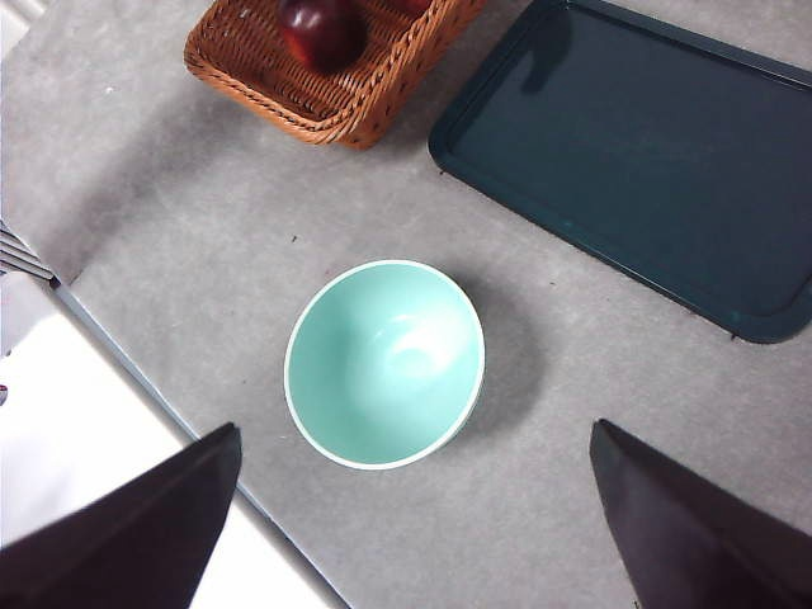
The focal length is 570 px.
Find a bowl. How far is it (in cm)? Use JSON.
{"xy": [385, 360], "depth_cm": 37.4}
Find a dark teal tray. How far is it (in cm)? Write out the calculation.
Location: (650, 140)
Edge pixels: (602, 259), (722, 43)
Size in pixels = √((722 − 602)² + (259 − 43)²) = 247 px
Real size ≈ 16.4 cm
Depth = focal length × real size / size in pixels = 570 × 16.4 / 247 = 37.8 cm
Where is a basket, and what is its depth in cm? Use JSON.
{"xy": [235, 51], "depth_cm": 47.8}
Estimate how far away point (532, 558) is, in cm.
31.1
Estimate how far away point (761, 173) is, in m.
0.337
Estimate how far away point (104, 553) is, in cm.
7.7
